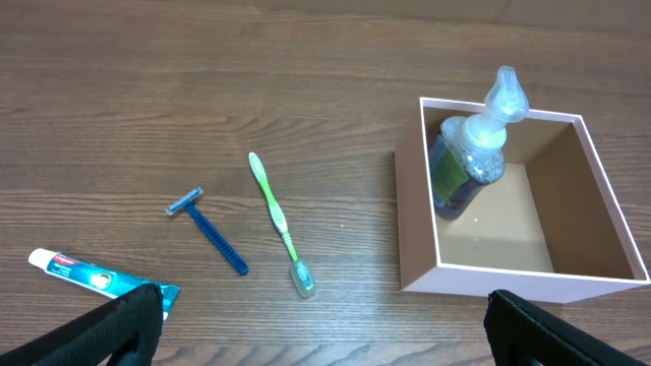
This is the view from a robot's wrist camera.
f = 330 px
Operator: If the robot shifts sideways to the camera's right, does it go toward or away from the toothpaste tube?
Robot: away from
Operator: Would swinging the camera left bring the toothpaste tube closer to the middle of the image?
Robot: yes
